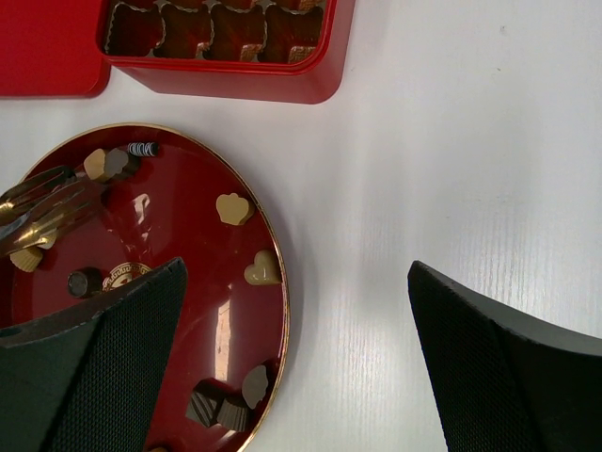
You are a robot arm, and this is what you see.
Suppose the gripper picks items starting from the bottom of the frame and working up. Which of the gold emblem or the lid does it pick first?
The gold emblem.

With y growing downward, would a filter keeping objects whose y is smaller than the y of the gold emblem keep the lid?
Yes.

Say someone nudges the lid straight toward the middle of the picture. Would it slide right or left?
Right.

In a left-right mirrored copy of this photo, which side shows the gold emblem, right or left?
Right.

